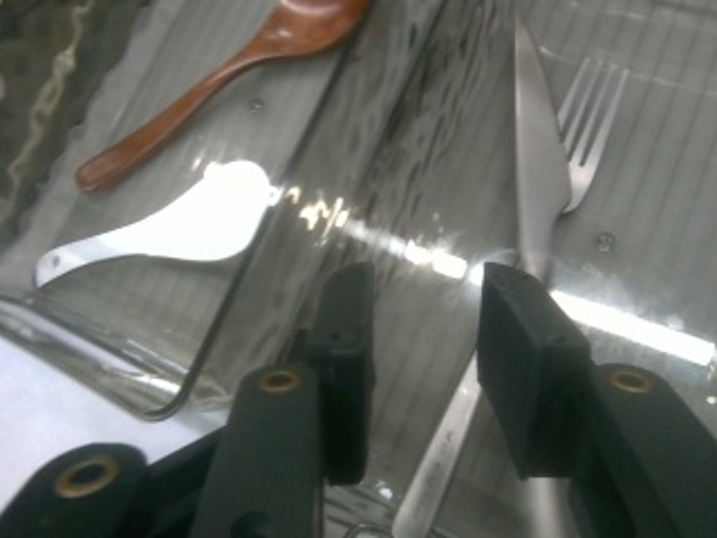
1. Is the point at (30,124) more remote from the camera than the silver metal fork seen at (588,124)?
a) Yes b) No
a)
2. Is the silver metal table knife seen at (532,169) more remote from the camera than the point at (574,429)?
a) No b) Yes
b)
3. Is the point at (222,341) more remote from the camera than the point at (525,205)?
a) Yes b) No
b)
4. Is the point at (592,442) more remote from the camera than the point at (476,234)?
a) No b) Yes
a)
5. How much distance separates the camera from the point at (173,115)?
a) 24.6 cm b) 39.5 cm
a)
6. Kindly provide the distance between the silver metal table knife seen at (532,169) and the silver metal fork seen at (588,124).
a) 1.8 cm b) 3.1 cm c) 1.0 cm
b)
7. how far away is the point at (525,205) from the point at (592,442)
a) 29.8 cm b) 21.2 cm c) 15.1 cm d) 10.8 cm
c)
